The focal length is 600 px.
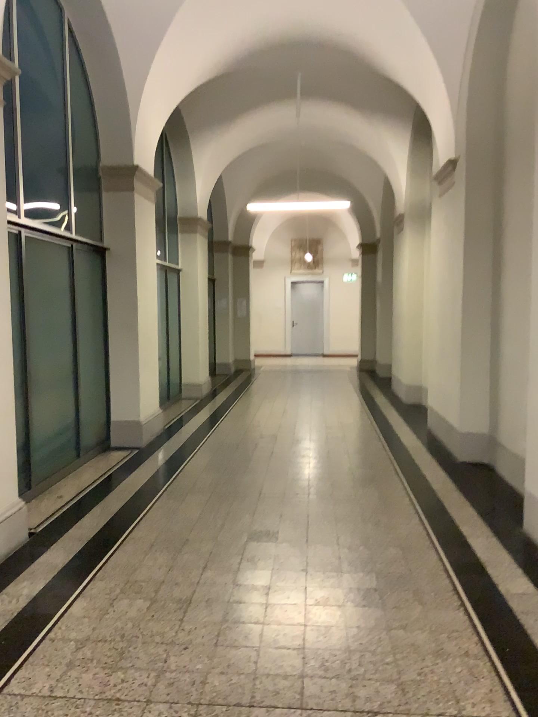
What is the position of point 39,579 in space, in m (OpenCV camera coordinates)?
(-1.27, 1.28, 3.32)

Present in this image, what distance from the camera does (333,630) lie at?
2801 mm

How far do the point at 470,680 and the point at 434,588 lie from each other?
0.76 m

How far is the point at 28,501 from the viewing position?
4.17 m

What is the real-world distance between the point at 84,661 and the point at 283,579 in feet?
3.76

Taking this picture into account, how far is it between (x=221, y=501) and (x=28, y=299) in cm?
219

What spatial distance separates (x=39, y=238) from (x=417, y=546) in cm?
373

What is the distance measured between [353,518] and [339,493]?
0.57m

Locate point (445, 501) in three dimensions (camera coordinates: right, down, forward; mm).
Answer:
(1335, 1133, 4480)

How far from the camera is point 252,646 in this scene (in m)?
2.68

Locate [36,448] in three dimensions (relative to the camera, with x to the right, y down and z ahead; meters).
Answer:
(-1.85, 0.78, 4.77)

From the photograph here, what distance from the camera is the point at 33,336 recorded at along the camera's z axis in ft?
15.6

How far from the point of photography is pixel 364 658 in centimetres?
259

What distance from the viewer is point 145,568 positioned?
136 inches

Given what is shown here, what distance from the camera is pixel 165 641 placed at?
2.72 m

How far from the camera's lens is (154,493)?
4.87m

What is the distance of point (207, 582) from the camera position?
3.29 metres
